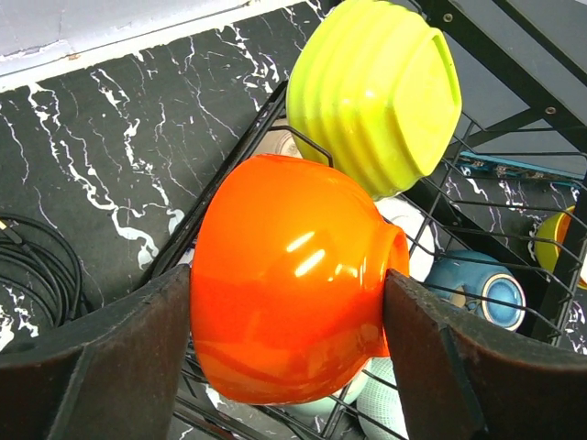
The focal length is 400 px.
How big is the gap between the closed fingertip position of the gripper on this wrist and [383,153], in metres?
0.079

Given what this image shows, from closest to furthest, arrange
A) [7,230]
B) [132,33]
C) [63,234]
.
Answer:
[7,230]
[63,234]
[132,33]

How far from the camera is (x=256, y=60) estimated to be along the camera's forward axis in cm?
46.5

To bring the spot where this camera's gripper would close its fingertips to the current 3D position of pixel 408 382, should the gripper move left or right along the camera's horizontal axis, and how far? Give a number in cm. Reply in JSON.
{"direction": "right", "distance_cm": 3.6}

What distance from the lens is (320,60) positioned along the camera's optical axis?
18.4 centimetres

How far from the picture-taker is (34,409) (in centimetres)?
5.7

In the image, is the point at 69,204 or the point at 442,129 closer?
the point at 442,129

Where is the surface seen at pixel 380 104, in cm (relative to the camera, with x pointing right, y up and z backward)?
(3.8, 5.1, -17.6)

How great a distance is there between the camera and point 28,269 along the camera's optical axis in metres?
0.347

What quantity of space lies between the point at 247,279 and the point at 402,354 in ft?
0.176

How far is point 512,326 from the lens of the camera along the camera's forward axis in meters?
0.409

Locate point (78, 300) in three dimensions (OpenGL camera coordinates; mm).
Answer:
(-192, -72, -351)

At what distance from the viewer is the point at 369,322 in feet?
0.447

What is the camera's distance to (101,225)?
0.381m

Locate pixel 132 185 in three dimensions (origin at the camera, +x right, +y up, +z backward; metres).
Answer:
(-0.161, 0.034, -0.396)

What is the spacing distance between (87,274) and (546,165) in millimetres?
579

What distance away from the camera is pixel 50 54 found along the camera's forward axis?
0.390 m

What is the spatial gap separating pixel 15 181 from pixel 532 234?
63.9cm

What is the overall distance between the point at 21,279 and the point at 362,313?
344mm

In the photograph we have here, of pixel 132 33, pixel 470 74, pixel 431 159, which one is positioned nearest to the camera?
pixel 431 159

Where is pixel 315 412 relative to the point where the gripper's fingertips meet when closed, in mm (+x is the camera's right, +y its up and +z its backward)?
(24, -161, -217)

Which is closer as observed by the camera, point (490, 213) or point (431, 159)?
point (431, 159)

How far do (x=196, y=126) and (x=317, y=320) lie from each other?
0.345 m

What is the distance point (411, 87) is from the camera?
0.184m

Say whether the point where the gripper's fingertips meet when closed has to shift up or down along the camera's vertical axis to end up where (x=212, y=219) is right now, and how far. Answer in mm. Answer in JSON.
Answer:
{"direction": "up", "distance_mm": 19}

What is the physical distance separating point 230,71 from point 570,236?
36.7cm

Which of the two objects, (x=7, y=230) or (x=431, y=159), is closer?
(x=431, y=159)
